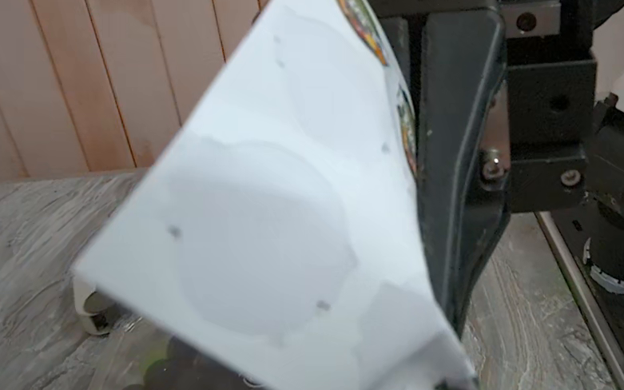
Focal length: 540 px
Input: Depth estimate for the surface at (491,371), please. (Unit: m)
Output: 0.396 meters
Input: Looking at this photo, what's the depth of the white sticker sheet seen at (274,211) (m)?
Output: 0.065 meters
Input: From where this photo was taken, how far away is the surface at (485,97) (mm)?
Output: 118 millimeters
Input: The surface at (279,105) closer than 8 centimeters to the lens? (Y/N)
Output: Y
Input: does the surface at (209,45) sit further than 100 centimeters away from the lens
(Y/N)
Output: N
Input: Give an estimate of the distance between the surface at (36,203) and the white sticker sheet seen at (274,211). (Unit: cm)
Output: 64.9 centimeters
